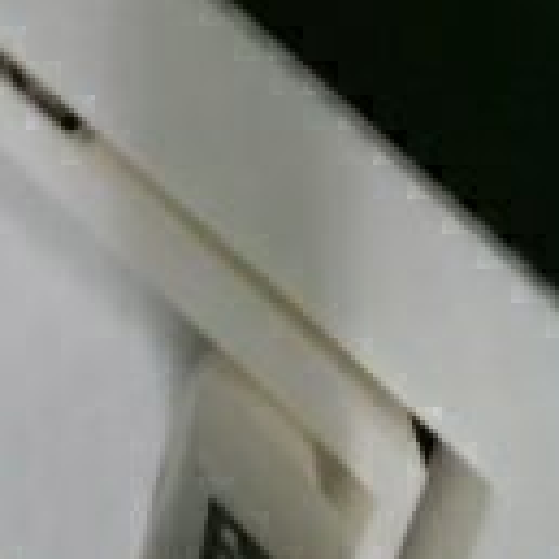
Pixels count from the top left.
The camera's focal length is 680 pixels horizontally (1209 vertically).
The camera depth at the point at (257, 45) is 11.4 cm.
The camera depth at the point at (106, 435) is 15.0 cm.
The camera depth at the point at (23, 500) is 15.2 cm.
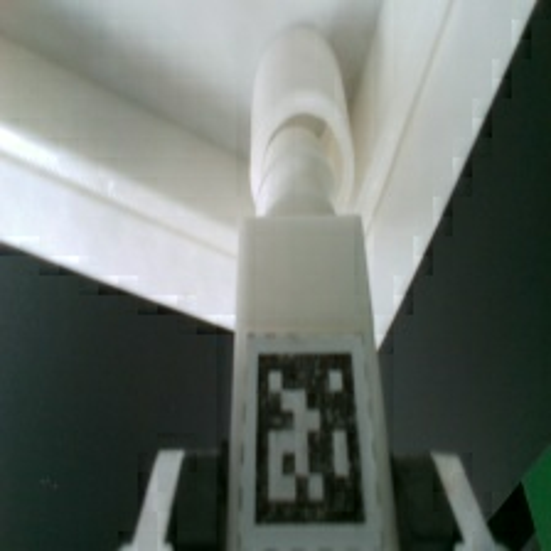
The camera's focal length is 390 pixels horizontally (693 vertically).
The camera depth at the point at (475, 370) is 20.4 cm.
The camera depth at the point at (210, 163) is 13.6 cm.
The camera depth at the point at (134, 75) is 13.2 cm.
